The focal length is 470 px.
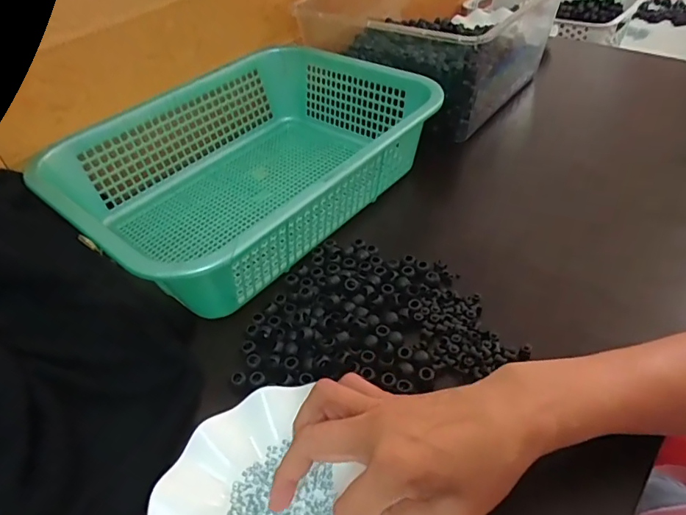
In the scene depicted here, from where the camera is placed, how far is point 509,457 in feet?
0.812

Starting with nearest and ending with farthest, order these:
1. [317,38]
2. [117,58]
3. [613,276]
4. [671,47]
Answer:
1. [613,276]
2. [117,58]
3. [317,38]
4. [671,47]

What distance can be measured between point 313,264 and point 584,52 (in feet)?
2.109

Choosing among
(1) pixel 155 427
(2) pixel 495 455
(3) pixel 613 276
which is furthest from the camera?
(3) pixel 613 276

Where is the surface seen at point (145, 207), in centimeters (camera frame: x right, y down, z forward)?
(-23.4, -5.9, 55.9)

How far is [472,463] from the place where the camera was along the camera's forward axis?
24.4 centimetres

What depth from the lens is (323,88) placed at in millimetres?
637

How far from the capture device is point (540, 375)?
28.5 centimetres

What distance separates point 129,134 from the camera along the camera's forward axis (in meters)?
0.548

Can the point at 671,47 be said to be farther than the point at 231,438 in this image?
Yes

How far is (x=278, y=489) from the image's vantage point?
0.903ft

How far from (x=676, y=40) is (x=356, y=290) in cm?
121.3

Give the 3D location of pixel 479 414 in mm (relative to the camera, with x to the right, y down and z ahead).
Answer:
(76, 87, 261)

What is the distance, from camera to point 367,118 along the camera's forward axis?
0.611 meters

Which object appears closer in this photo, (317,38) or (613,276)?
(613,276)

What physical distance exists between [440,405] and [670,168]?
0.495m

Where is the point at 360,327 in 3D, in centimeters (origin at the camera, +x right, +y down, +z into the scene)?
(1.5, 6.0, 40.3)

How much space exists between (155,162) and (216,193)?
84 mm

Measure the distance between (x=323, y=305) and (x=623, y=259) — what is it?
0.987 ft

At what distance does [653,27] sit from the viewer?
1083 millimetres

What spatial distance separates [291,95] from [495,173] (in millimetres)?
300

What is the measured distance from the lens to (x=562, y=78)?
2.550ft

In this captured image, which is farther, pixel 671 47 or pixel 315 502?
pixel 671 47
